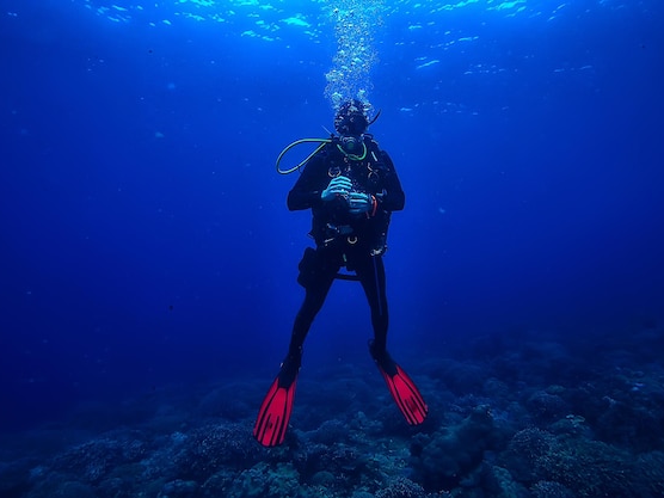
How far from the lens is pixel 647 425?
7478 millimetres

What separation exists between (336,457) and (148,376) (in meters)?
34.1

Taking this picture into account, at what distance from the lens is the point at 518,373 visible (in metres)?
13.9

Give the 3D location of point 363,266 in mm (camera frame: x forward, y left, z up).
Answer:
(4342, -383, -217)

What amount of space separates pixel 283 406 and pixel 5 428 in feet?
103

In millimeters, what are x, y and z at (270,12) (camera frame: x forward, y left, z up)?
(19864, 3343, 12908)

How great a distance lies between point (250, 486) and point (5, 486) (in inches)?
308

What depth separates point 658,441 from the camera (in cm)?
722

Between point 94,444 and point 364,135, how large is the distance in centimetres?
1137

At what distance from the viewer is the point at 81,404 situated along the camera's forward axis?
2601cm

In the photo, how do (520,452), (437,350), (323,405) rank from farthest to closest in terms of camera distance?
(437,350), (323,405), (520,452)

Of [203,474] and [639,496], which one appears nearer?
[639,496]

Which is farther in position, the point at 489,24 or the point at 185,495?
the point at 489,24

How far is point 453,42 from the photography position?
76.1 feet

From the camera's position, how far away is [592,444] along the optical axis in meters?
6.61

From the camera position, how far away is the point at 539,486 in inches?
228

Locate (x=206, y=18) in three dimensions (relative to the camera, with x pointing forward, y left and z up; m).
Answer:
(21.14, 7.28, 13.35)

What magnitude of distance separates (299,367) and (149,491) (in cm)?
505

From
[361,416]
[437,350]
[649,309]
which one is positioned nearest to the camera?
[361,416]

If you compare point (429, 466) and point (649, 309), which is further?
point (649, 309)

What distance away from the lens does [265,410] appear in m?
4.46

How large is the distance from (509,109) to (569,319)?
70.5ft

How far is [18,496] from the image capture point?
29.5 feet
